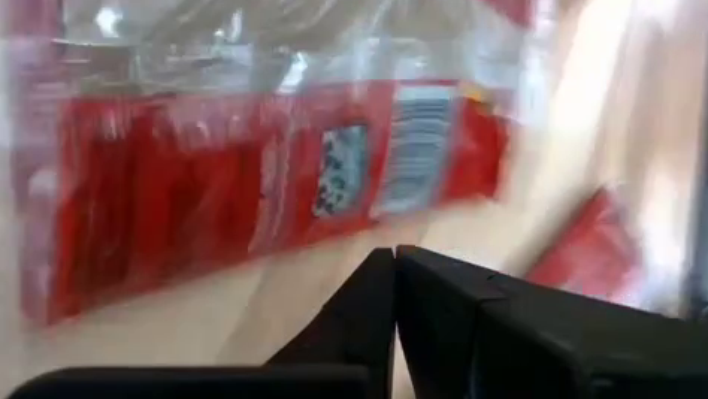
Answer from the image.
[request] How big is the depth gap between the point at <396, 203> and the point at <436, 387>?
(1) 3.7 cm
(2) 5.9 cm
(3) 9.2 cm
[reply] 3
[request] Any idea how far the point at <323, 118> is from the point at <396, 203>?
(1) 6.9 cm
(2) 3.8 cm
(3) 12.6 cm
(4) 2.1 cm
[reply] 2
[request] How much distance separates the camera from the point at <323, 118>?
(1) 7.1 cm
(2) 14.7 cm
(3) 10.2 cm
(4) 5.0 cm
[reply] 2
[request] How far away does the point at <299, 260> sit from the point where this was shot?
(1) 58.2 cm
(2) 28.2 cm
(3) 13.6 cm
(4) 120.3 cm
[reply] 3
